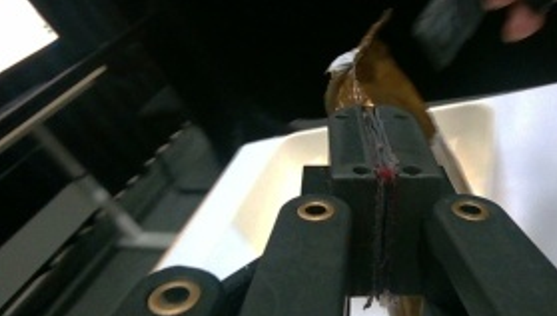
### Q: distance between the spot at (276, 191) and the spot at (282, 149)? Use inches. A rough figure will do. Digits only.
2

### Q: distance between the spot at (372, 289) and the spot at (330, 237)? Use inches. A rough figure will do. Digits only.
1

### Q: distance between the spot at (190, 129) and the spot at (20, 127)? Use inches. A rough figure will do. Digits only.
66

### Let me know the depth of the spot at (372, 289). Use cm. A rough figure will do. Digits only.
9

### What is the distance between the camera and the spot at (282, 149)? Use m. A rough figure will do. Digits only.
0.48

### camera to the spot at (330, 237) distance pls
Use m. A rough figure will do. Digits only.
0.07

